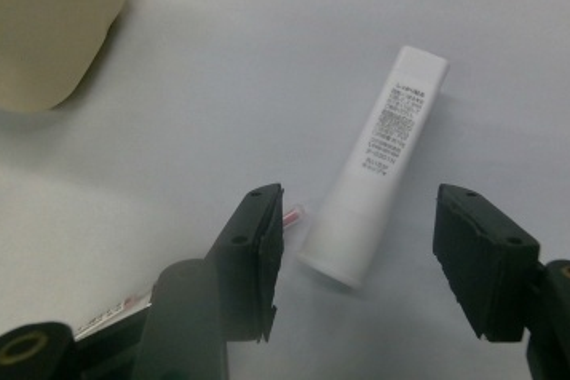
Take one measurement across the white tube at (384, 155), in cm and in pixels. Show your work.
Real span ≈ 8.9 cm
Opposite edges: (325, 275), (435, 55)
Span in the image = √((435 − 325)² + (275 − 55)²) = 246 px
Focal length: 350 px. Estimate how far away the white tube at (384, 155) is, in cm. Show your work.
Distance = focal length × real span / span in the image = 350 × 8.9 / 246 = 12.7 cm
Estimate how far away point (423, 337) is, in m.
0.13
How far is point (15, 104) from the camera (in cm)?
13.6
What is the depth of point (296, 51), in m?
0.15
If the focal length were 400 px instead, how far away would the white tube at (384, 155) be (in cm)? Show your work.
Distance = focal length × real span / span in the image = 400 × 8.9 / 246 = 14.5 cm
